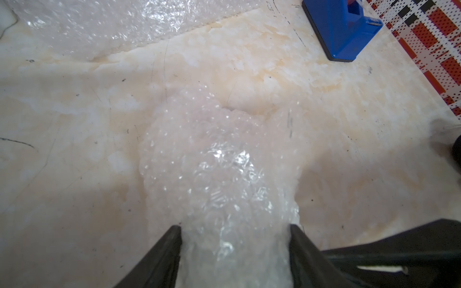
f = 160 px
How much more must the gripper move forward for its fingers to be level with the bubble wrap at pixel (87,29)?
approximately 9.3 centimeters
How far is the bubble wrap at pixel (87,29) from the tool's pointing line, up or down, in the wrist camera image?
up by 10.6 centimeters
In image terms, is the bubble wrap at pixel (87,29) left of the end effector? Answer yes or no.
yes
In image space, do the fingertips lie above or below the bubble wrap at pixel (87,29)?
below
